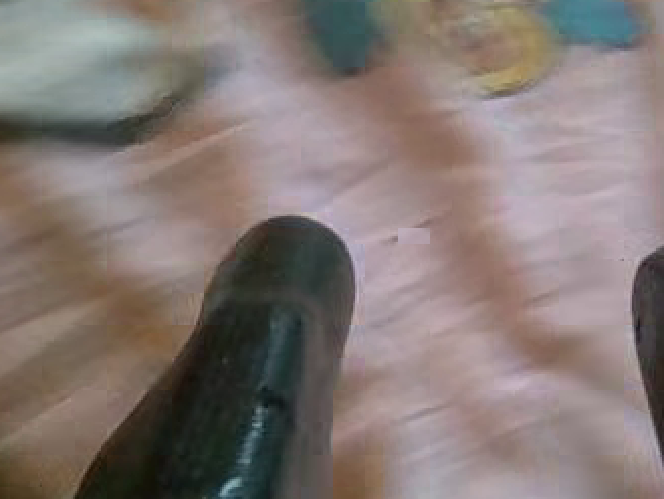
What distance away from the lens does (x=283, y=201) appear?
270 millimetres

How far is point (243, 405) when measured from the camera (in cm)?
6.5

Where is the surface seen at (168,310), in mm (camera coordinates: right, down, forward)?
(-46, 17, 239)

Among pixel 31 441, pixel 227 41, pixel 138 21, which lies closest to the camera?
pixel 31 441

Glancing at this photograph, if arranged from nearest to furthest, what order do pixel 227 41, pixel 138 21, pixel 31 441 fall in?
pixel 31 441 → pixel 138 21 → pixel 227 41

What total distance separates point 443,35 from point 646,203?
0.353 ft

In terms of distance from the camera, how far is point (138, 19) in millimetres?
272

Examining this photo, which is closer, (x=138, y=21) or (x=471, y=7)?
(x=138, y=21)

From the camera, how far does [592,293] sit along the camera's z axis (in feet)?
0.89

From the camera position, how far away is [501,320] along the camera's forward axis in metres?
0.27

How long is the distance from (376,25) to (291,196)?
94mm

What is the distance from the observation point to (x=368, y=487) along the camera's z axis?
0.757ft

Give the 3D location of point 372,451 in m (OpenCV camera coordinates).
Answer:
(0.012, 0.057, 0.234)

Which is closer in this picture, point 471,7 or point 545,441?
point 545,441

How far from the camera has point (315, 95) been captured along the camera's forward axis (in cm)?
31.2

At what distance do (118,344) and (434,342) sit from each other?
0.10m

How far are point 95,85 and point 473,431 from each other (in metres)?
0.16

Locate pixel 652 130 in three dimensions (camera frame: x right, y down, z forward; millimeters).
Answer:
(127, -47, 310)

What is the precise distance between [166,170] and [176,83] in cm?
3.1

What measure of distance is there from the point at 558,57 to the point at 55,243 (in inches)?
8.28

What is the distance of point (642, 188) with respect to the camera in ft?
0.96

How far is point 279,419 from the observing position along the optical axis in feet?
0.21
